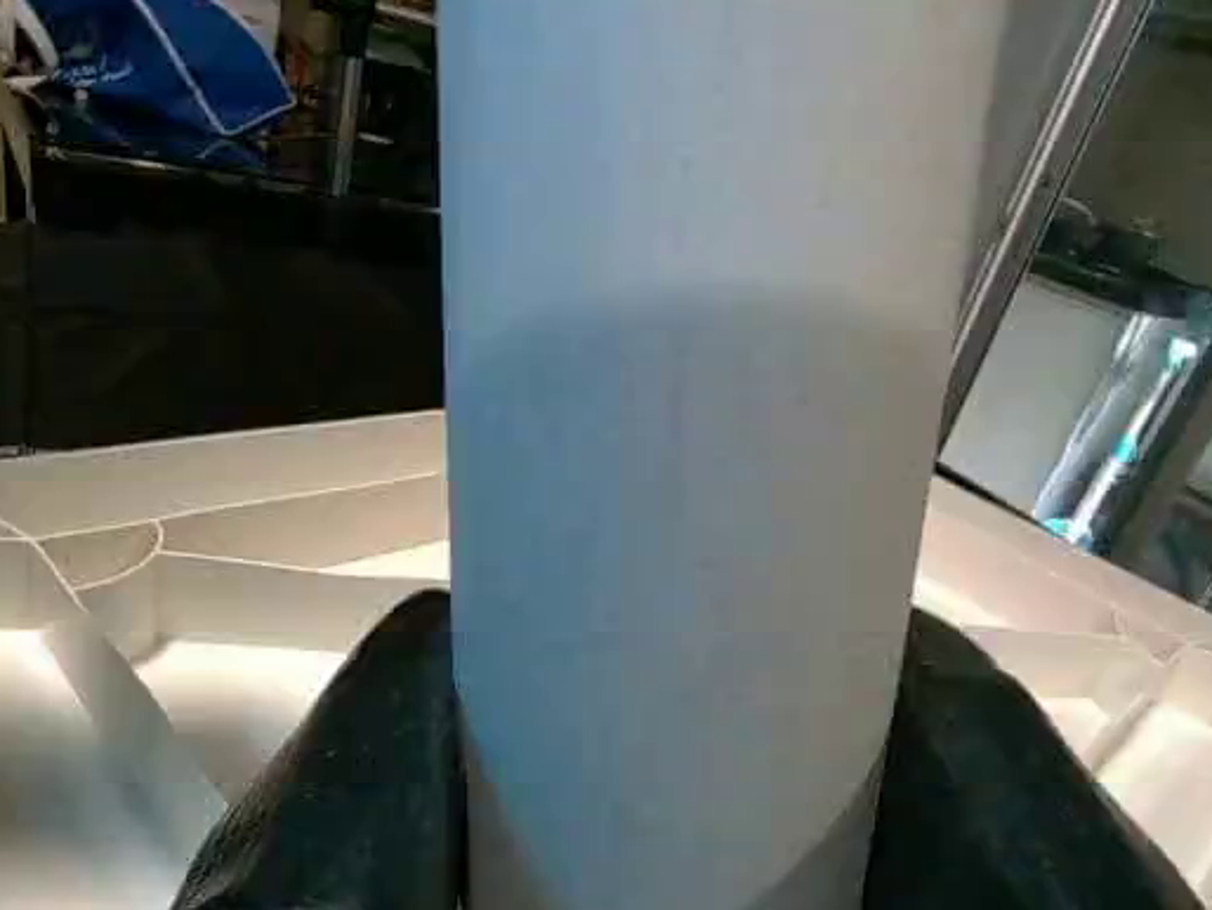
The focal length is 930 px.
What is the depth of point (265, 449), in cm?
36.5
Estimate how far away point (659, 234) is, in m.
0.062
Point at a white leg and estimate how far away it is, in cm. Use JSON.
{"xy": [710, 189], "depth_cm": 6.1}
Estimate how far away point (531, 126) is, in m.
0.064
